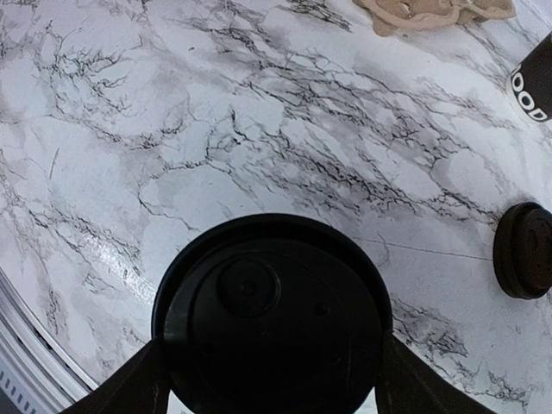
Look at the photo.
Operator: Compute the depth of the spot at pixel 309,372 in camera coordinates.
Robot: 84 millimeters.
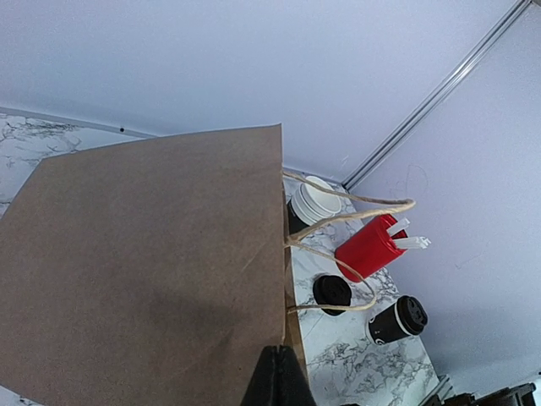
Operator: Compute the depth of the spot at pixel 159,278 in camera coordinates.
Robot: 129 millimeters.
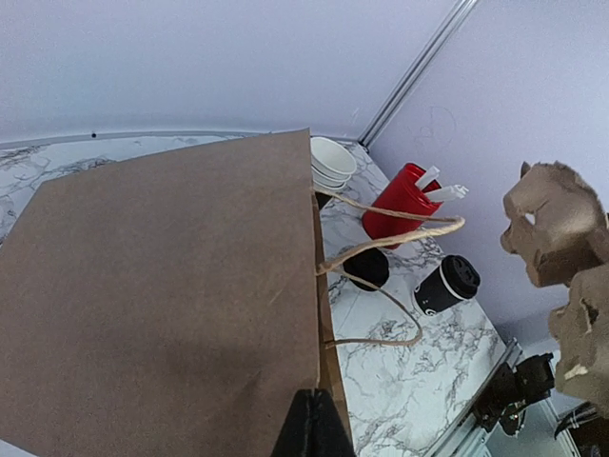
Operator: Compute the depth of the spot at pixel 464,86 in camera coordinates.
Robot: 715 millimeters.
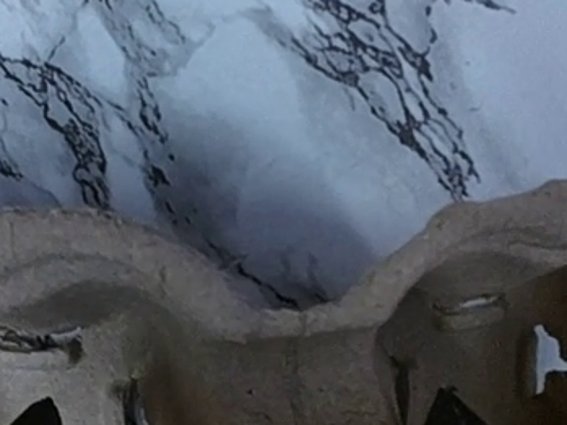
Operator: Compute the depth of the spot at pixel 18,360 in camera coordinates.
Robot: 120 millimeters.
